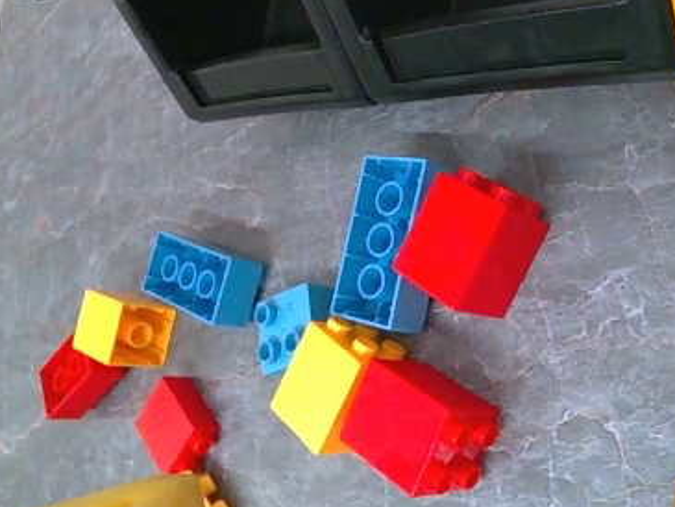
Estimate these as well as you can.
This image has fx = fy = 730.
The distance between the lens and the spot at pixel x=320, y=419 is 266 millimeters.
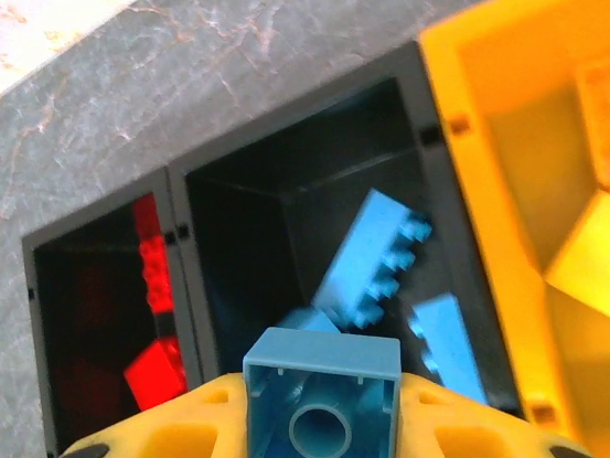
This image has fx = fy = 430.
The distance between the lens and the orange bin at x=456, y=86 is 135 millimeters.
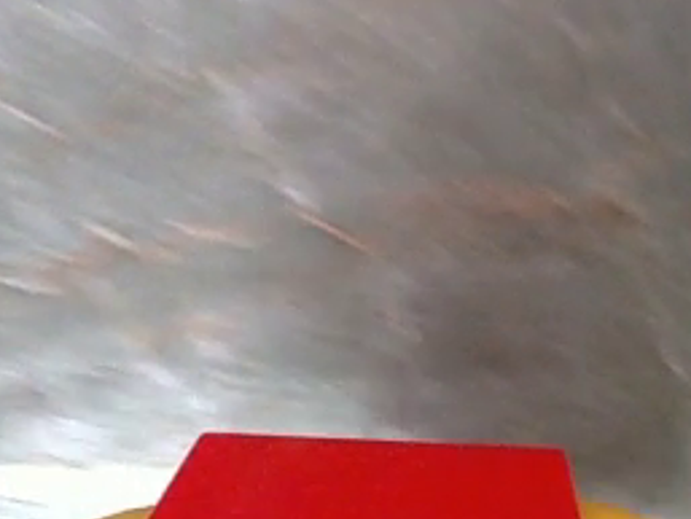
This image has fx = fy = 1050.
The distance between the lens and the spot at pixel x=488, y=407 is 125 millimeters.
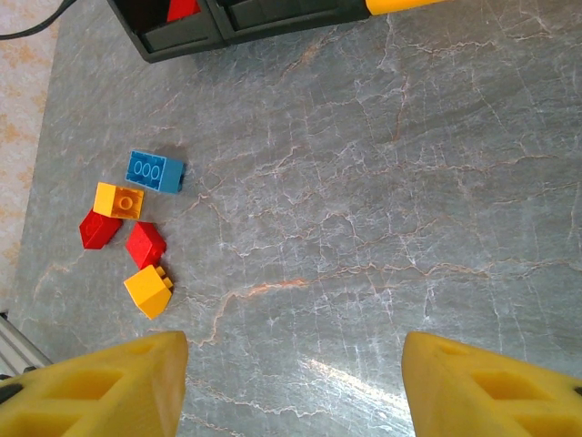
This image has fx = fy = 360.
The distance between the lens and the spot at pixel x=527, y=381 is 67 millimeters.
